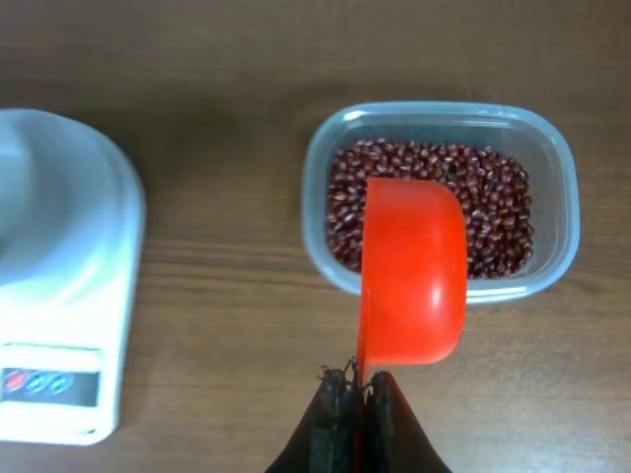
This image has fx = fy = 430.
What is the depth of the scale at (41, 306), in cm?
28.9
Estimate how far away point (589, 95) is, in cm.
34.6
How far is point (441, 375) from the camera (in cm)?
30.2
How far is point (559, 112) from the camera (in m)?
0.342
